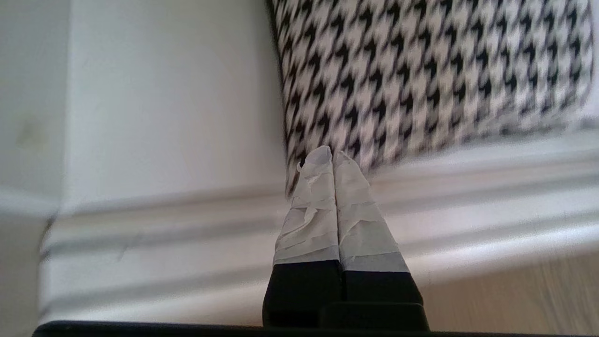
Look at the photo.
Depth of the cushion at (420, 70) from the viewer? Reply in plain English.
Answer:
8.3in or so.
For this image, determine the depth of pixel (228, 17). Reply in plain English.
Answer:
11.4in from the camera.
Q: distance between pixel (357, 105) and the cushion at (420, 70)? Reply in plain English.
Answer:
Straight line: 2.0in.
For the log: distance between pixel (107, 113) and pixel (228, 17)? Reply in plain English.
Answer:
I get 5.5in.
Compute the norm of the vector from pixel (235, 233) to pixel (489, 32). Reply in plain English.
Answer:
They're about 9.8in apart.
Tell me the distance from the viewpoint to pixel (357, 105). Reply in plain English.
Answer:
That's 8.4in.
Tell me the distance from the viewpoint to pixel (257, 114). Reply in plain English.
Answer:
10.8in.
